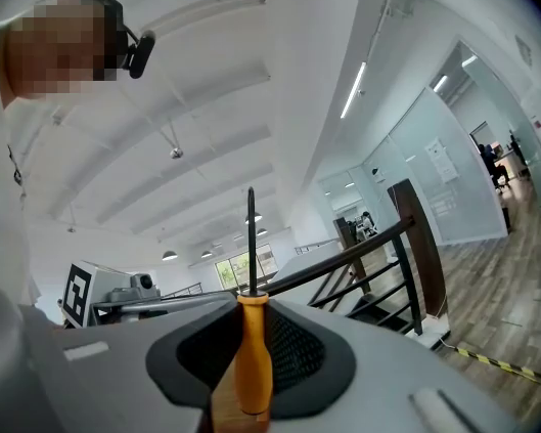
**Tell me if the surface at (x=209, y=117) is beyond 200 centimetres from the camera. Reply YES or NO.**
YES.

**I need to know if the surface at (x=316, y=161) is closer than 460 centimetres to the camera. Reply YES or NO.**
YES.

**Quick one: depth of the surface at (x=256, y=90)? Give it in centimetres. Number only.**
243.0

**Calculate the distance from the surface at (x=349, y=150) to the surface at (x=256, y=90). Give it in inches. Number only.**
124.9

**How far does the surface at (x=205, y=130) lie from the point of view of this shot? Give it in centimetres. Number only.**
282.4

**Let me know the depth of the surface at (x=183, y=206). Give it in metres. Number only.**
4.651

